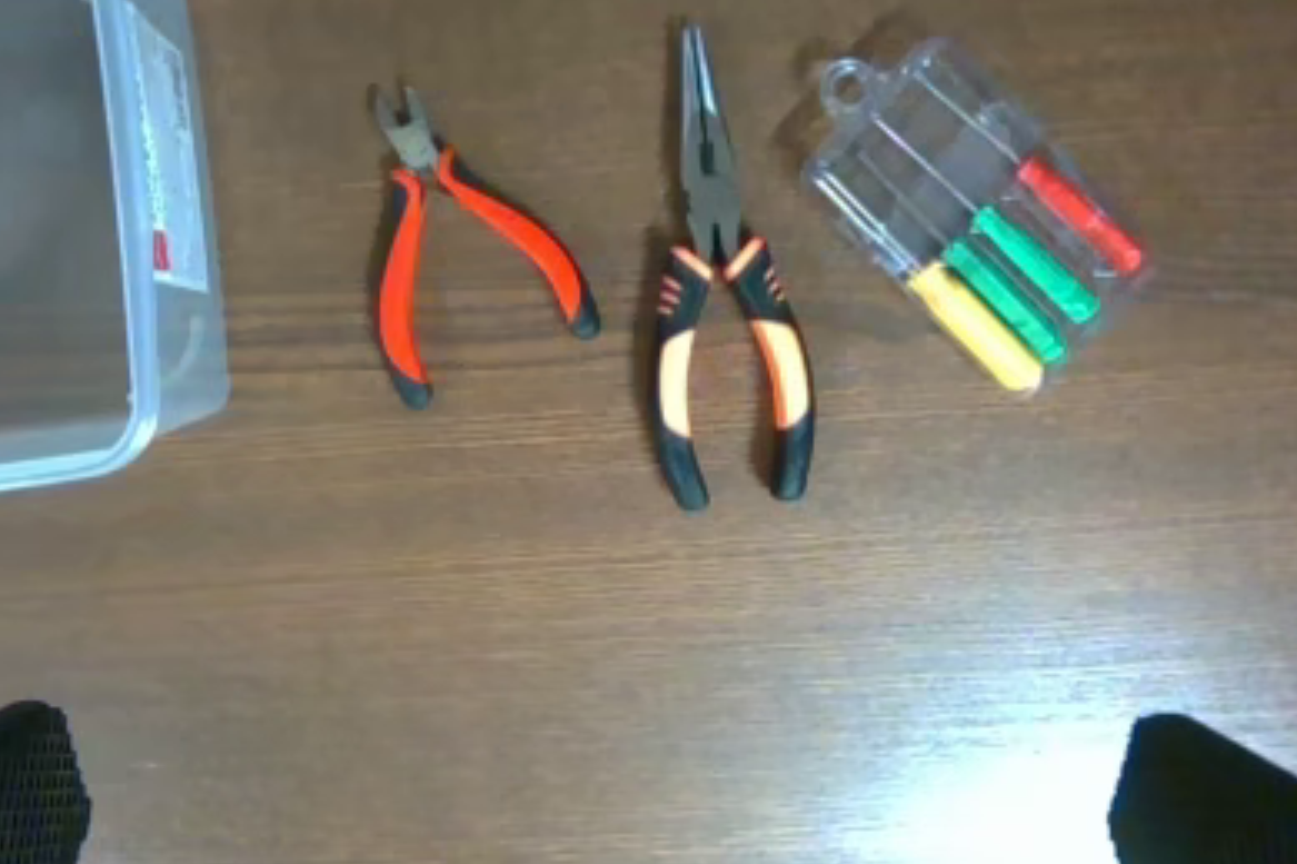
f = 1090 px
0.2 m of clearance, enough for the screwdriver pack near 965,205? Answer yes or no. yes
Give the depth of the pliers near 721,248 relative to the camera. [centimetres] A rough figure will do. 38 cm
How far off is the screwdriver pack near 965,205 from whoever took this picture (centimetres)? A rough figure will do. 38 cm
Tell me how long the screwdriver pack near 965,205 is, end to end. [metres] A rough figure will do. 0.13 m
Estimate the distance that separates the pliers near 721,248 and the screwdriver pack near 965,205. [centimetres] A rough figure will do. 9 cm
